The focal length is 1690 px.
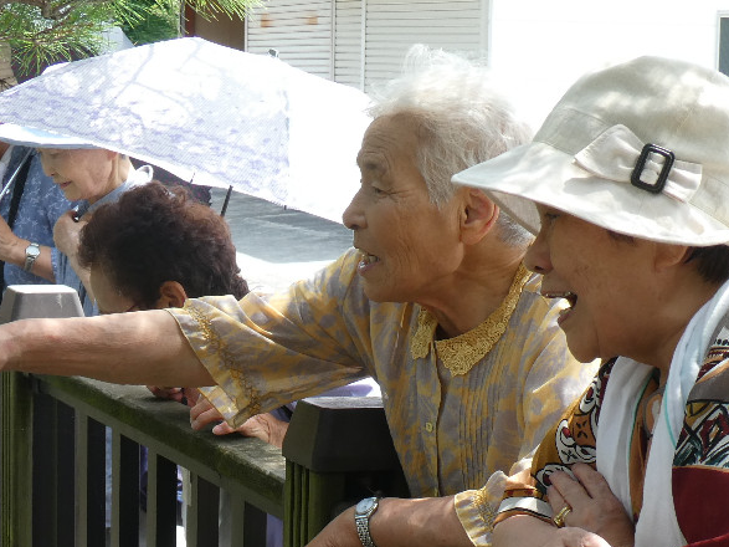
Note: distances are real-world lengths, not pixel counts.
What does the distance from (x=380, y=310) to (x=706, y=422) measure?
3.49 feet

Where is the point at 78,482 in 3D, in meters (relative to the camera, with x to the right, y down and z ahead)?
(-0.52, 0.38, 3.07)

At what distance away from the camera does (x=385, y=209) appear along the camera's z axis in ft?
8.09

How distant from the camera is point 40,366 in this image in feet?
9.32

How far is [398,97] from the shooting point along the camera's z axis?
2.54 m

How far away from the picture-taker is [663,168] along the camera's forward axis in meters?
1.88

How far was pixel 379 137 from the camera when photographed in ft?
8.28

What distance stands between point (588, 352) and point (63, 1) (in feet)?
14.0

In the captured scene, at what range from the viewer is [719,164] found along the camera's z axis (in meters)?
1.89

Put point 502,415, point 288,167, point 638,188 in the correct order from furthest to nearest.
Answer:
point 288,167 > point 502,415 > point 638,188

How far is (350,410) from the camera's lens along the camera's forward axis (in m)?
2.09

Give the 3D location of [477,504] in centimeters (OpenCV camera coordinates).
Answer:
(13, 26, 189)

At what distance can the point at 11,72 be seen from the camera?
7.95 metres

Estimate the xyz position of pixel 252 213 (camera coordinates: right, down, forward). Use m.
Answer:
(-1.47, -0.79, 22.25)

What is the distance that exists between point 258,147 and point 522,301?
187cm

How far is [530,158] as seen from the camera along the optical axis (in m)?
1.97

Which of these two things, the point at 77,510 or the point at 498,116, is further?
the point at 77,510

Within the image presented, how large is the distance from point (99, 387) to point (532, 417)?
0.90 meters

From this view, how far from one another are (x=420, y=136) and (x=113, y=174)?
7.81 ft

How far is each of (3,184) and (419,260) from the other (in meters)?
2.90

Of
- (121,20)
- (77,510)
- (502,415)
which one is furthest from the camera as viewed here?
(121,20)

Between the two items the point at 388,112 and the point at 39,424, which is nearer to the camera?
the point at 388,112
